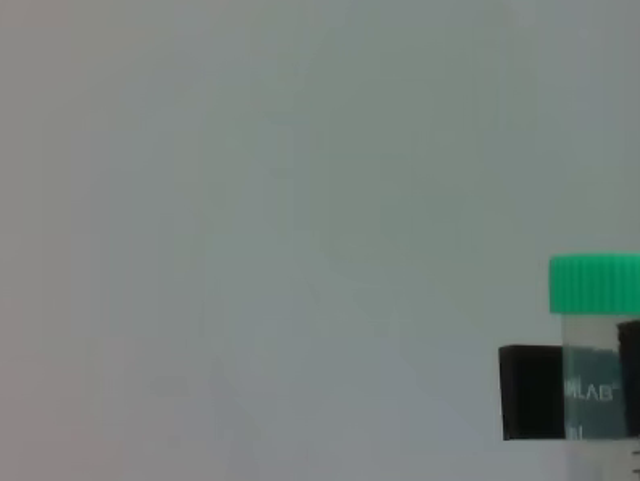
What's the z-distance of the spot at (311, 250) from the camera? Measure in centimetres. Round it.

48

How far is the spot at (261, 236) from the spot at (239, 380)? Measure in centimetres. Round it.

7

Give me the depth of the spot at (116, 265). Measure in centimetres. Round it.

40

If I'm looking through this camera, how far away is the spot at (165, 434)? Measure in centimetres. Round it.

41

What's the camera's distance to the spot at (236, 439)? Measure in centimetres. Round it.

44

How far from the camera would you say the spot at (149, 66) is? Measure in centimetres. Round it.

42

What's the z-distance of the spot at (239, 380) from the camera? Measure in centimetres. Round it.

44

